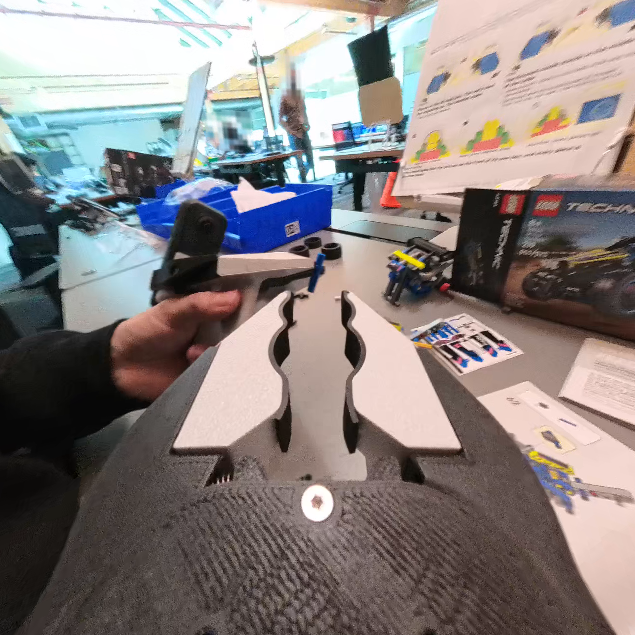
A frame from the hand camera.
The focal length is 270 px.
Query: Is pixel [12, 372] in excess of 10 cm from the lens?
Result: Yes.
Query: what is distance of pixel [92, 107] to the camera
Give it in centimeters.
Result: 451.2
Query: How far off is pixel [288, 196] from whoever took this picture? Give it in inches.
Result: 28.4
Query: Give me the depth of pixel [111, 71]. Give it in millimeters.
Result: 4439
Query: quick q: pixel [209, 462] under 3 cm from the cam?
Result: No.
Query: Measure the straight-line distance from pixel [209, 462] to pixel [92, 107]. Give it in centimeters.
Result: 685.4
